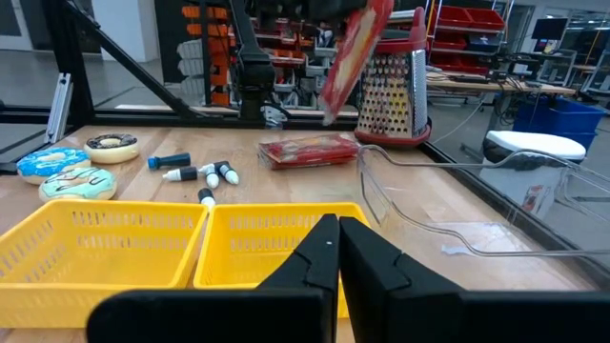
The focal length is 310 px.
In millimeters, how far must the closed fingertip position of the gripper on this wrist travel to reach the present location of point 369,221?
307

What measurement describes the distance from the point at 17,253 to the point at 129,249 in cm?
8.4

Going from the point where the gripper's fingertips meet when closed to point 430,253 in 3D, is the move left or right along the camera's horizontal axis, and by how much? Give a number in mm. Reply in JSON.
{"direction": "right", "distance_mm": 132}

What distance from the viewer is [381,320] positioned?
2.44 inches

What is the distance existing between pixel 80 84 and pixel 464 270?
2.489ft

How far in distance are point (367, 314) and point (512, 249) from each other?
383 millimetres

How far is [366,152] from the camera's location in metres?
0.63

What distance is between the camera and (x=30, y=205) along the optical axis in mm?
383

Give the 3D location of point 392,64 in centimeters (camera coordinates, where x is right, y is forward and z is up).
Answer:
(16.2, 58.2, 20.8)

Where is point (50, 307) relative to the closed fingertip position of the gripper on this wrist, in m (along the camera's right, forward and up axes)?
(-0.196, 0.112, -0.078)

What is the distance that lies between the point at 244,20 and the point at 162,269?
1.873ft

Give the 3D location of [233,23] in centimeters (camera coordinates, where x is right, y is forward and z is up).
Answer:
(-16.2, 67.6, 33.2)

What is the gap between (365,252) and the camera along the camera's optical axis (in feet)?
0.25

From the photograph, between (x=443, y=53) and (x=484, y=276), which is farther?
(x=443, y=53)

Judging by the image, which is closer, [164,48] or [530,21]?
[164,48]

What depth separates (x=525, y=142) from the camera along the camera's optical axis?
1.53m

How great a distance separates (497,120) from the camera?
2749 millimetres

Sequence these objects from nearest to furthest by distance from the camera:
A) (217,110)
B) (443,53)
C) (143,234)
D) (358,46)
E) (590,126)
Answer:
(143,234), (358,46), (217,110), (590,126), (443,53)

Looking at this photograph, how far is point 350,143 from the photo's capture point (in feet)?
1.87

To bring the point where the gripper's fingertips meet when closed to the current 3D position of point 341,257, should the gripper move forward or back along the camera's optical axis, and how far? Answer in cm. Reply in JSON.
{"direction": "back", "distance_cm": 2.2}

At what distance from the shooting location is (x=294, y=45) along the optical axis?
2.20 metres

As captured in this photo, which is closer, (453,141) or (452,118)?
(453,141)

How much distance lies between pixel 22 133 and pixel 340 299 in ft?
2.34

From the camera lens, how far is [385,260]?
0.232 ft

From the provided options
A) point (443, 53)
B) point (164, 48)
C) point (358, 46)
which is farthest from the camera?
point (443, 53)

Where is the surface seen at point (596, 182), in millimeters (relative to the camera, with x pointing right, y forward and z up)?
(2524, 2664, -72)

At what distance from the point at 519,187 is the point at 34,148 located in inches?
74.33
